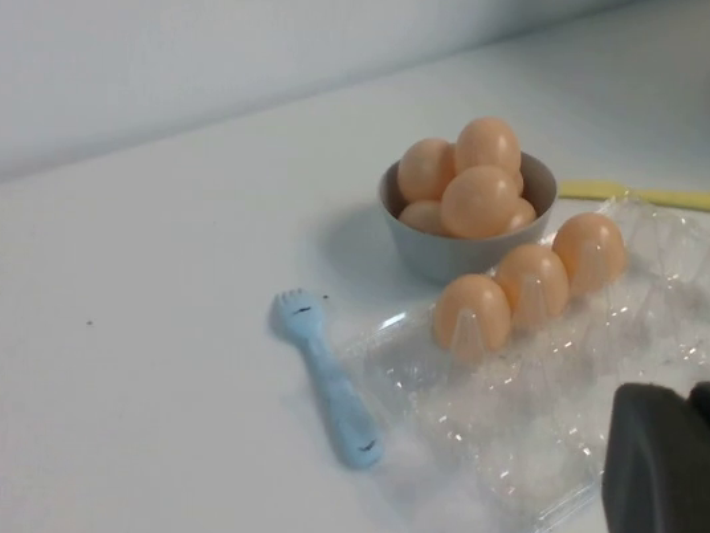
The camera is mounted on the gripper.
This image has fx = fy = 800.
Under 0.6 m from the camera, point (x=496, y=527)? Yes
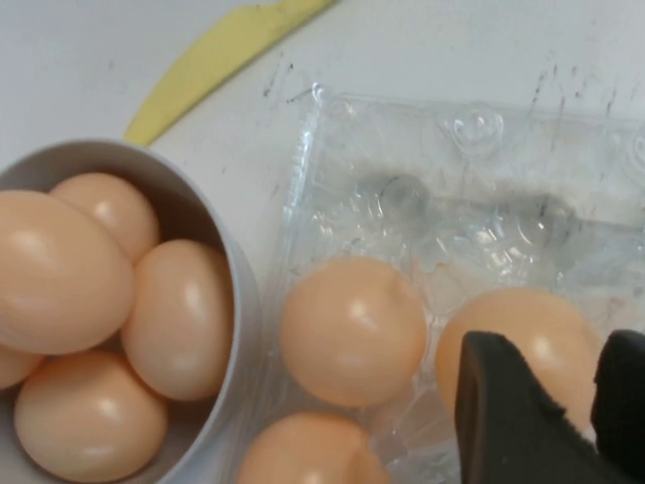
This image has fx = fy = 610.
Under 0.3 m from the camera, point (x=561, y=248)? Yes
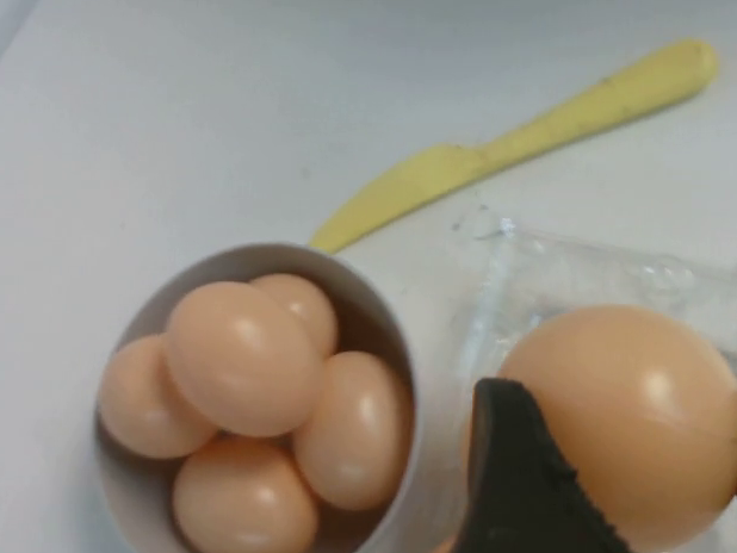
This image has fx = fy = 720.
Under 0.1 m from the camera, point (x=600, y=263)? No
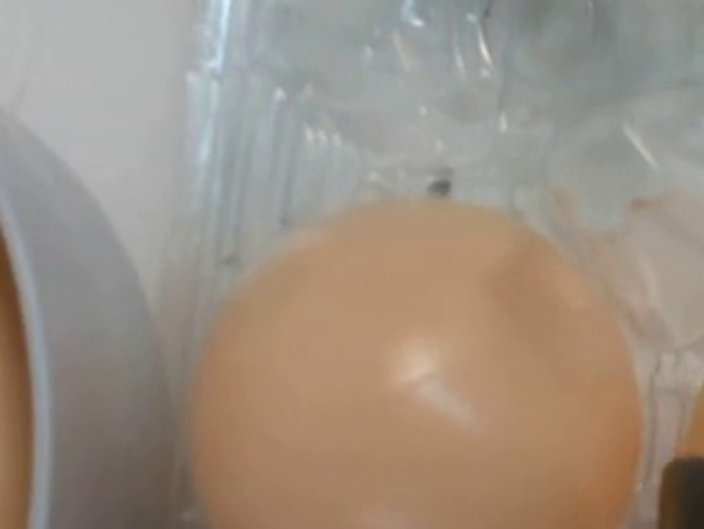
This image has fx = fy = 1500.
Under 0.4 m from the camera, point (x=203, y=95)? Yes
